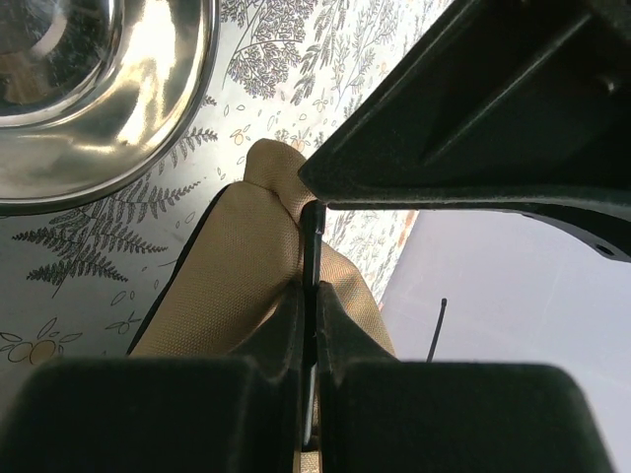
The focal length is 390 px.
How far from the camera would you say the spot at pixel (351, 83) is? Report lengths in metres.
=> I'd estimate 0.342 metres.
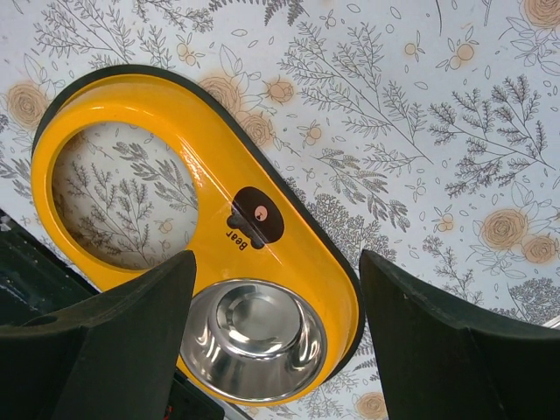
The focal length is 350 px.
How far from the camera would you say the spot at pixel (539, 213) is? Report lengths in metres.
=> I'd estimate 0.301 metres.
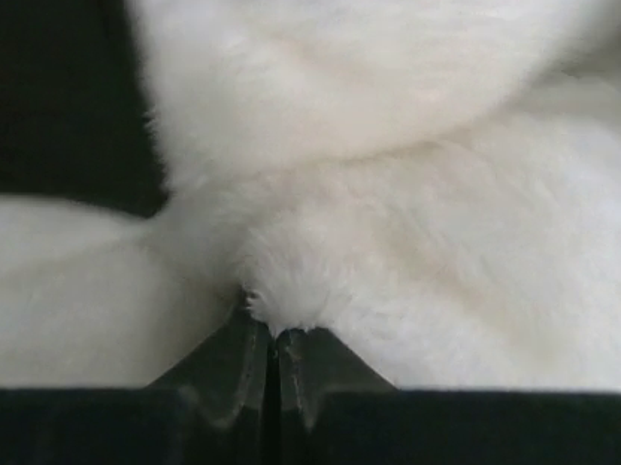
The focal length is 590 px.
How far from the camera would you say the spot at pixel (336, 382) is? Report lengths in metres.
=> I'd estimate 0.083 metres.
